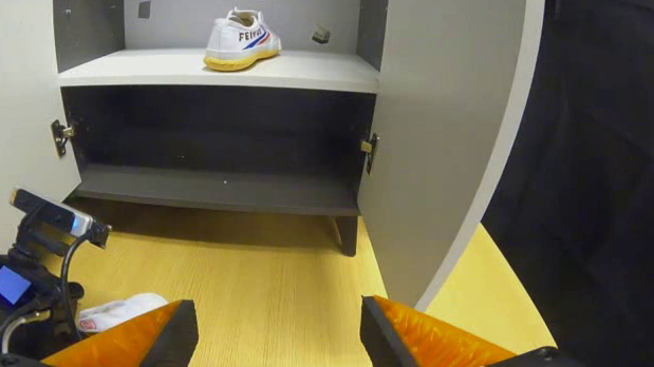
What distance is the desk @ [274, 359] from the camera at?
Approximately 37.6cm
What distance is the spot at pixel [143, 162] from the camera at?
Approximately 52.8cm
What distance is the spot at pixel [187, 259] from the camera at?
Approximately 50.6cm
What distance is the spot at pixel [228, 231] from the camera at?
Approximately 58.6cm
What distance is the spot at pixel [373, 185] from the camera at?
Approximately 43.5cm
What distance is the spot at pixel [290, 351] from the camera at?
Approximately 39.0cm
